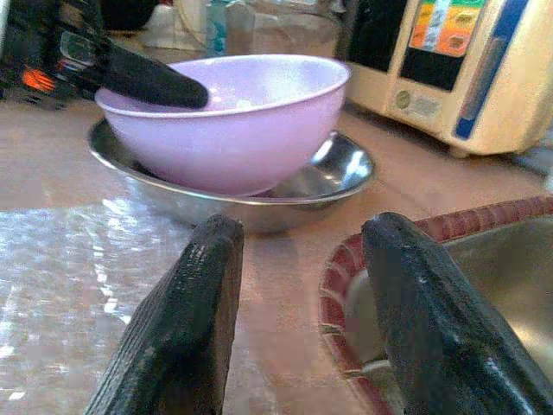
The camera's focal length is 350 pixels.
The point at <150, 117> and the point at <372, 85>: how much farther off is the second one? 25.1cm
Please tell me whether the point at <384, 105> or the point at <127, 182> is farther from the camera. the point at <384, 105>
quick check: the point at <513, 154> or the point at <79, 67> closer to cam? the point at <79, 67>
